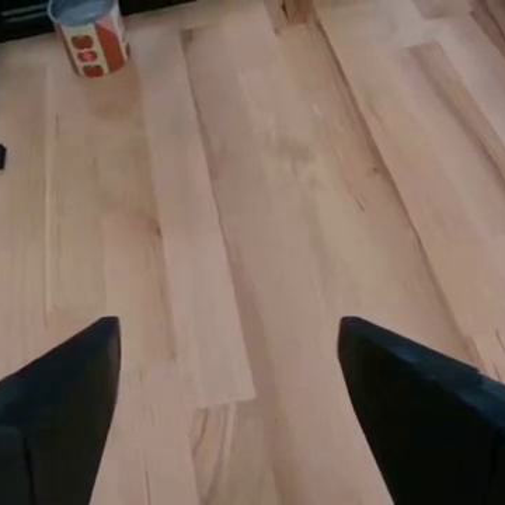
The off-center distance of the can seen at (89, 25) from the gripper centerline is 104mm to the left.
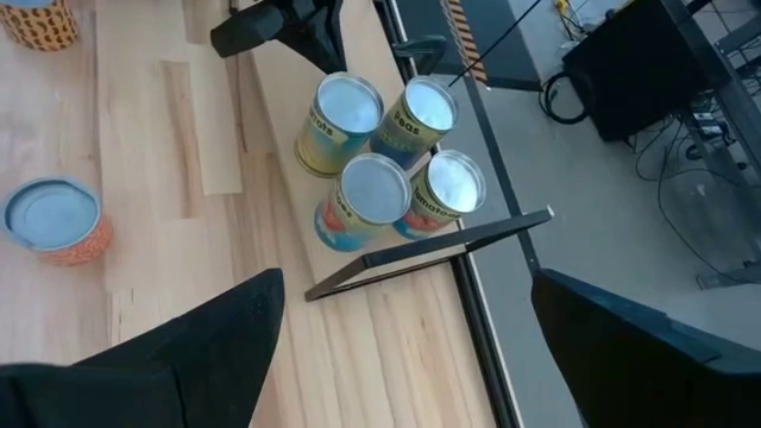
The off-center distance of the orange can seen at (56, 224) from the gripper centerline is 279mm to the left.
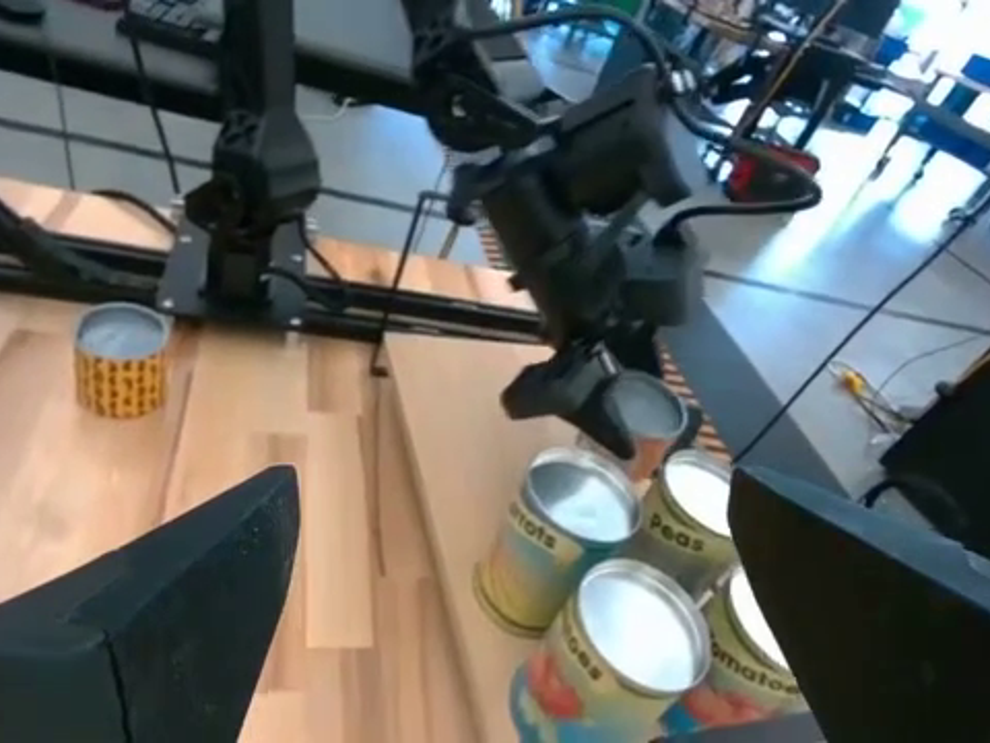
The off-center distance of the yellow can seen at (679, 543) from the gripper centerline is 118mm to the right.
